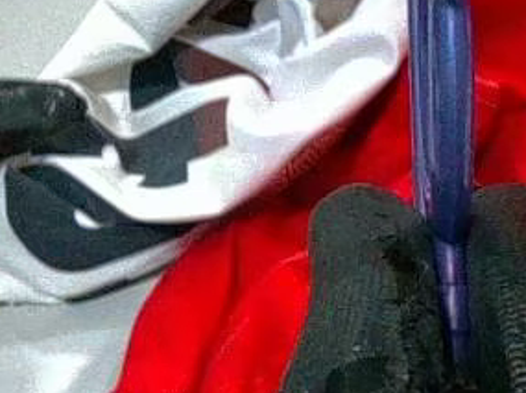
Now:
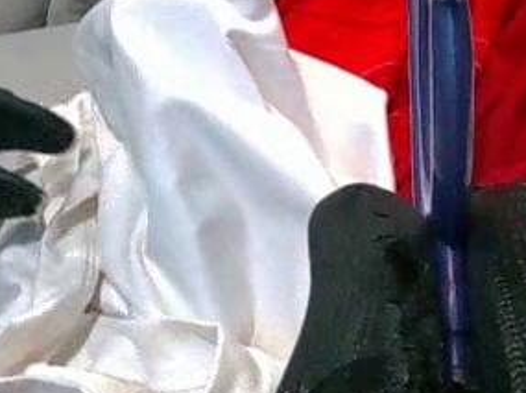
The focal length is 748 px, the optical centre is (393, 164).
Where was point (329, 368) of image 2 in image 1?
on the gripper
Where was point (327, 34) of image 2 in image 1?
out of view
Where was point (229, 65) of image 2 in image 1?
out of view
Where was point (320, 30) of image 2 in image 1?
out of view
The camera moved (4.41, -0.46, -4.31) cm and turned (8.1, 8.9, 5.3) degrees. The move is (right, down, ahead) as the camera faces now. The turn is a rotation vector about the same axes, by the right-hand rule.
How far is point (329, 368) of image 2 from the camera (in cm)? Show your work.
Match in image 1: it moves with the camera, so can't triangulate
Depth ≈ 6.4 cm
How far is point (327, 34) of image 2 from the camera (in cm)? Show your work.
Match in image 1: out of view, so can't triangulate
Depth ≈ 36.5 cm
